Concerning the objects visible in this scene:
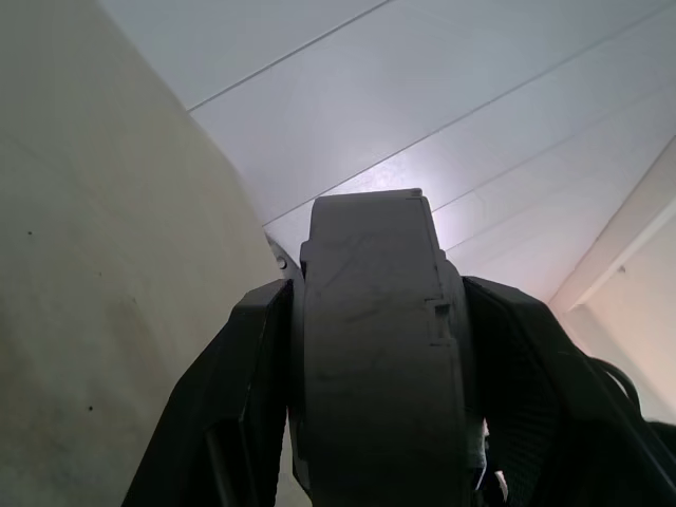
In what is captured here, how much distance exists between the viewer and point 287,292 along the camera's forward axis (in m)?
0.099

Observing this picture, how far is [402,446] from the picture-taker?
7.2 cm

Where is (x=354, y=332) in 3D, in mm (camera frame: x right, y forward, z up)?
(3, 79, -14)

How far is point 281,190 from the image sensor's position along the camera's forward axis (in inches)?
34.20

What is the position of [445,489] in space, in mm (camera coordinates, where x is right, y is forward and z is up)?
(19, 70, -40)

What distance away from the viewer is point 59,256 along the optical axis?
19.6cm

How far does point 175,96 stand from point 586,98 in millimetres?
832

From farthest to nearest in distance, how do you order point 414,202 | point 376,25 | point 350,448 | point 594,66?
1. point 594,66
2. point 376,25
3. point 414,202
4. point 350,448

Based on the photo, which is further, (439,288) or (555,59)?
(555,59)

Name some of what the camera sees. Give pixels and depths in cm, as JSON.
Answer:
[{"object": "motor housing", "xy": [371, 350], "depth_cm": 7.7}]

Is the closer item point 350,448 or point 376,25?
point 350,448

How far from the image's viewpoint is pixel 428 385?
2.88 inches

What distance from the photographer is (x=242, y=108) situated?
2.267 ft

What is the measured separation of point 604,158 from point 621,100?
15.8 cm

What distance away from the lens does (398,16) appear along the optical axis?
64.0cm

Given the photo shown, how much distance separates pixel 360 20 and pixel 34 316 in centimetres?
62.6

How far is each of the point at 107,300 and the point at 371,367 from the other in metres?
0.189

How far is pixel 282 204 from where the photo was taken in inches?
35.35
